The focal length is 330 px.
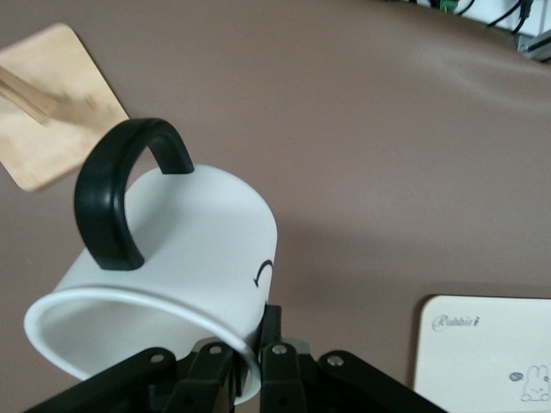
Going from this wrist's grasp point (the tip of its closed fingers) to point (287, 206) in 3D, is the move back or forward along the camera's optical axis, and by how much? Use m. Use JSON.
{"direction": "forward", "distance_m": 0.329}

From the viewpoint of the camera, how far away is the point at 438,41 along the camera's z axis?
529mm

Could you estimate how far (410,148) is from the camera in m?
0.527

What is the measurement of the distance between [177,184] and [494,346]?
636 mm

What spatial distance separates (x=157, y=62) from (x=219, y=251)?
0.416 meters

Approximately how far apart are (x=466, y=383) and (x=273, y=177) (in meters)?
0.472

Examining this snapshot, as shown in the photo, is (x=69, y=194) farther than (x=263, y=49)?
No

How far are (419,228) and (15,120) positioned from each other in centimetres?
58.9

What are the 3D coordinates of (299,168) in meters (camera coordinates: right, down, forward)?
(0.031, -0.062, 0.495)

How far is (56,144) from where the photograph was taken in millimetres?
427

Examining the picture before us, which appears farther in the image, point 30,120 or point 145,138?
point 30,120

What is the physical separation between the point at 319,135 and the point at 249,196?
14.29 inches

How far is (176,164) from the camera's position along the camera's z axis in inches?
5.72

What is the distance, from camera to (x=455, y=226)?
546 millimetres

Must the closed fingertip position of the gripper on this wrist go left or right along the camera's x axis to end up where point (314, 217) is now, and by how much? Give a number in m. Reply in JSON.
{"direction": "right", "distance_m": 0.065}

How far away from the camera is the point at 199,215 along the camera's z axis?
136 millimetres

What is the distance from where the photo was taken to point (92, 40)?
437 mm

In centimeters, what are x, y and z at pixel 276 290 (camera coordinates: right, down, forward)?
(-0.2, 11.9, 49.3)

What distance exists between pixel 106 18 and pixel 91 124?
14.3cm

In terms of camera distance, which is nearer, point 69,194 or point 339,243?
point 69,194

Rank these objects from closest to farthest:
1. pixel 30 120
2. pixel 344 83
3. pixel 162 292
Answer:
pixel 162 292
pixel 30 120
pixel 344 83

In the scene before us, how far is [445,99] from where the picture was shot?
1.756 feet

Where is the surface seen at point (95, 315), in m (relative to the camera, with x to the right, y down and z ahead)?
(-0.085, 0.049, 0.154)

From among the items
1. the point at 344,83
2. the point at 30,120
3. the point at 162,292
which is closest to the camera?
the point at 162,292

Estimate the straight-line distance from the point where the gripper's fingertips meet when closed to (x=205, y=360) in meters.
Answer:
0.056

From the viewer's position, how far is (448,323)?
54.5 centimetres

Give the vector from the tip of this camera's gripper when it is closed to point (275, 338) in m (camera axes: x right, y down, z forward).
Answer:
(0.009, -0.012, -0.035)
